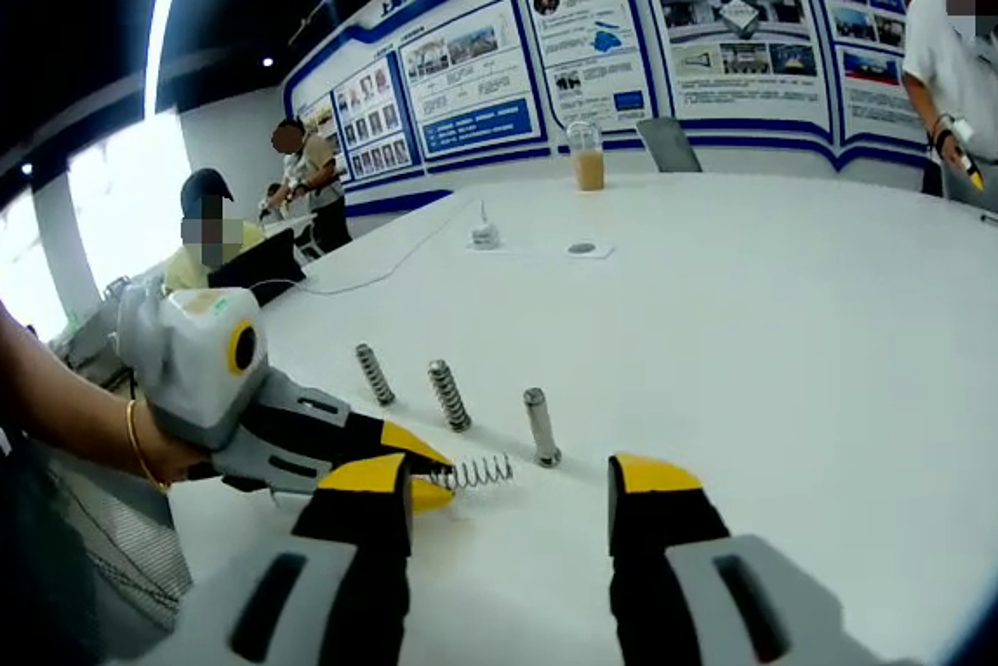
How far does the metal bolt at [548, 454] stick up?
5.8 cm
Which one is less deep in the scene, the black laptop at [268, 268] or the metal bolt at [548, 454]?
the metal bolt
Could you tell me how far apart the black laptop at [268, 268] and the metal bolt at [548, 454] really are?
70.9 cm
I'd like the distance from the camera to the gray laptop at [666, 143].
110.3 cm
